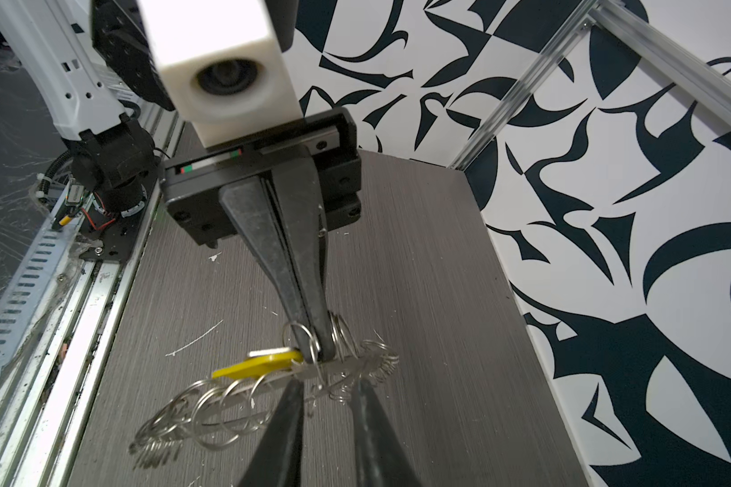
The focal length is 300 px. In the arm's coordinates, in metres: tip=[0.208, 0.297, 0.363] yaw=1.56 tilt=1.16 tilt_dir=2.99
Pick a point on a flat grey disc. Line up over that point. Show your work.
Flat grey disc: at (332, 370)
Going straight down, the gripper lands at: (235, 456)
Offset right in the picture ≈ 0.009 m
Offset up in the picture ≈ 0.012 m
Picture right, in the arm's axes = (cos(yaw), sin(yaw)) = (cos(1.56), sin(1.56)) = (0.011, 1.000)
Picture up, in the arm's axes = (-sin(yaw), cos(yaw)) = (-1.000, 0.011)
Move = offset right × picture right + offset up × picture up = 0.009 × (0.011, 1.000) + 0.012 × (-1.000, 0.011) = (-0.012, 0.009) m
New position = tip + move = (0.208, 0.297) + (-0.012, 0.009) = (0.196, 0.306) m
Length of the move = √((-0.012)² + 0.009²) = 0.015 m
Lined up already (within 0.02 m)? 0.015 < 0.02, so yes
